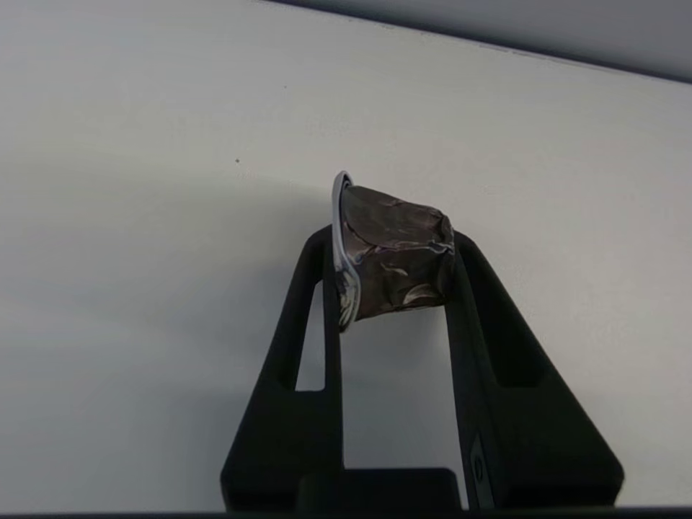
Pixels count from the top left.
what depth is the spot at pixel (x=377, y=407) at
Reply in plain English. The spot at pixel (x=377, y=407) lies at roughly 12.2 cm from the camera.
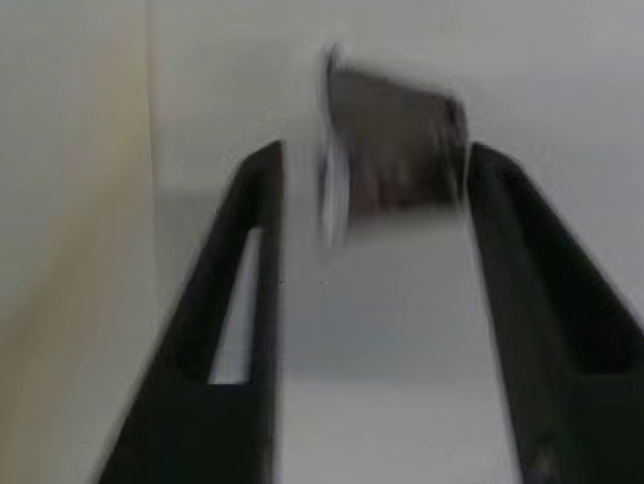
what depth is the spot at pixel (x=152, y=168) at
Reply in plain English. The spot at pixel (x=152, y=168) lies at roughly 16.2 cm from the camera.
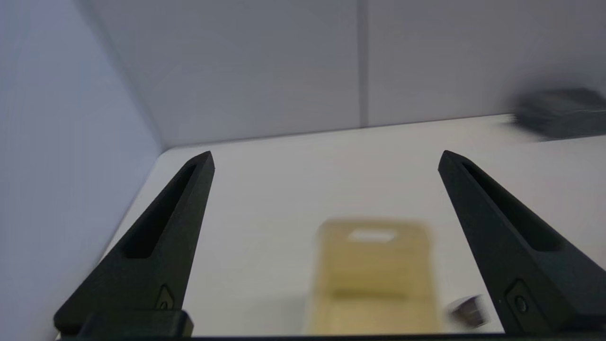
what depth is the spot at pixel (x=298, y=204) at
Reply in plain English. The spot at pixel (x=298, y=204) lies at roughly 46.5 cm from the camera.
